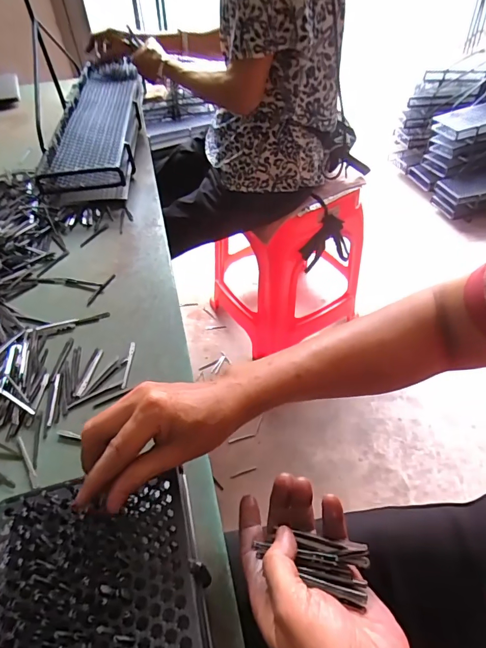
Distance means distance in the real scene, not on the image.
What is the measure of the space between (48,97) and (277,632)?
1.178 metres

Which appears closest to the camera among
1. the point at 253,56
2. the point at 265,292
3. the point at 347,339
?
the point at 347,339

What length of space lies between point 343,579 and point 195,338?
1.117m

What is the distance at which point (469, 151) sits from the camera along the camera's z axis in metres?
1.749

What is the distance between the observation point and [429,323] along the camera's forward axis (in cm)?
36.7

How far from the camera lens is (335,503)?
0.880 feet

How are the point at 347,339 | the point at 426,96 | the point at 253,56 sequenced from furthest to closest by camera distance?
the point at 426,96, the point at 253,56, the point at 347,339

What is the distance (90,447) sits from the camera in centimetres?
29.1

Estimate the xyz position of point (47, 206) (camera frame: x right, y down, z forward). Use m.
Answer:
(-0.351, -0.212, 0.727)

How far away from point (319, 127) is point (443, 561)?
77.4 cm

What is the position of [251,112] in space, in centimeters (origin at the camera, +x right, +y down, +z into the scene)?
(1.8, -42.2, 81.0)

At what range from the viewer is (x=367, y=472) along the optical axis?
101.1cm

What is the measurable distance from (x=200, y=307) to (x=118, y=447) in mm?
1168

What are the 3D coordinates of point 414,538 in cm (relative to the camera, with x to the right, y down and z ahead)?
(16.8, 20.9, 39.5)

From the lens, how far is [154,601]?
0.276 meters

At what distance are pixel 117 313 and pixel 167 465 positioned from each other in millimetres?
308

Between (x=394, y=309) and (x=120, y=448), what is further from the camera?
(x=394, y=309)

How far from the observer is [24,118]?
1050 millimetres

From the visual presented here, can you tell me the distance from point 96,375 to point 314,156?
66.3 centimetres

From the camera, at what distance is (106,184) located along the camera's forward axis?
0.721m

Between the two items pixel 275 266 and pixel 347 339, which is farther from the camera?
pixel 275 266

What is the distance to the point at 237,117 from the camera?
2.755ft

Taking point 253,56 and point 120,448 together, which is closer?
point 120,448
